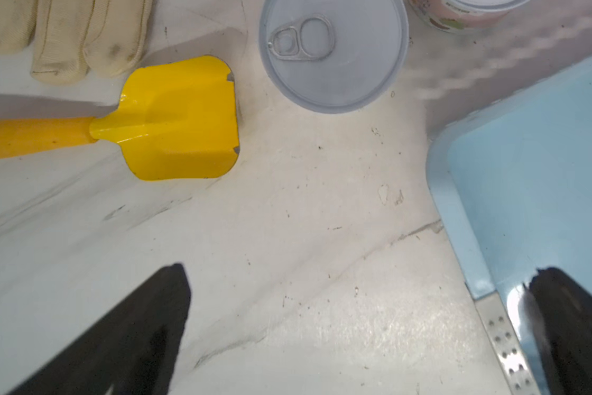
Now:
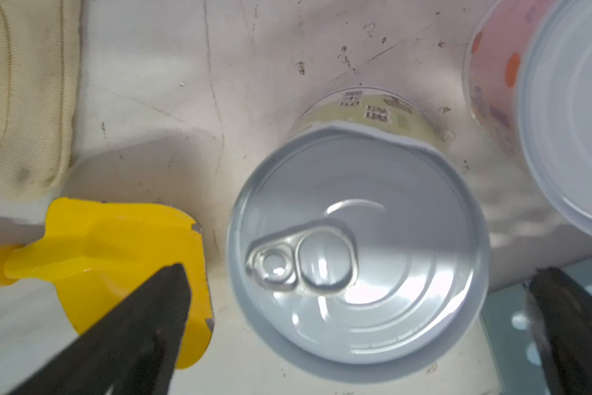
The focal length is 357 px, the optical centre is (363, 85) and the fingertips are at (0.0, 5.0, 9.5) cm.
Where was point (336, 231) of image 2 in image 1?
[322, 21]
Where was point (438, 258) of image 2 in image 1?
[382, 34]
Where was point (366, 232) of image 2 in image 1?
[340, 22]
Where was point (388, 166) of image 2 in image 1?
out of view
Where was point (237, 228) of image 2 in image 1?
[264, 23]
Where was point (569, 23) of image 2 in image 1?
out of view
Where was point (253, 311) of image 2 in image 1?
[276, 76]
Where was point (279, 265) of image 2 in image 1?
[288, 42]
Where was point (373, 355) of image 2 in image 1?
[347, 100]
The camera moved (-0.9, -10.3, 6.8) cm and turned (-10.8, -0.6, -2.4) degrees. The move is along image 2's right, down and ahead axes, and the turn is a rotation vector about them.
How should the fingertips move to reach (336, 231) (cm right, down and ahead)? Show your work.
Match in image 1: (322, 21)
Lens distortion: small
Corrected for the turn = (322, 21) rotated by (10.8, 0.6, 2.4) degrees = (328, -53)
Disparity in y = -53 - 231 = -284 px
Pixels from centre = -53 - 85 = -138 px
Depth = (focal length * move down - pixels from centre * move ahead) / disparity = (357 * (-10.3) - (-138) * 6.8) / (-284) = (-3677.1 - (-938.4)) / (-284) = -2738.7 / (-284) = 9.6 cm
Right of the camera: about -0.7 cm
Down from the camera: about 3.7 cm
Offset = (right, down, depth) - fingertips = (-0.7, 3.7, 9.6) - (0.0, 5.0, 9.5) = (-0.7, -1.3, 0.1) cm
Between the fingers? maybe
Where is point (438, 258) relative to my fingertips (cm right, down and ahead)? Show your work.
Match in image 1: (382, 34)
Lens distortion: small
Corrected for the turn = (382, 34) rotated by (10.8, 0.6, 2.4) degrees = (390, -36)
Disparity in y = -36 - 258 = -294 px
Pixels from centre = -36 - 85 = -121 px
Depth = (focal length * move down - pixels from centre * move ahead) / disparity = (357 * (-10.3) - (-121) * 6.8) / (-294) = (-3677.1 - (-822.8)) / (-294) = -2854.3 / (-294) = 9.7 cm
Right of the camera: about 2.1 cm
Down from the camera: about 4.4 cm
Offset = (right, down, depth) - fingertips = (2.1, 4.4, 9.7) - (0.0, 5.0, 9.5) = (2.1, -0.6, 0.2) cm
Between the fingers? maybe
